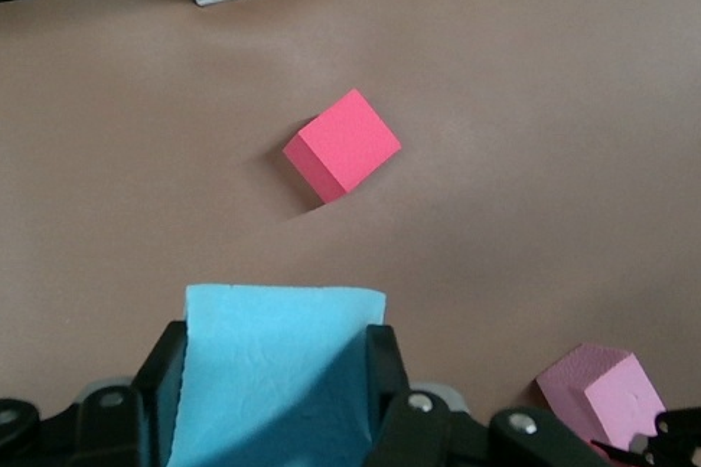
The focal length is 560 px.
Question: Does the pink block near 346,141 fit in 4 centimeters of space side to side? Yes or no?
Answer: no

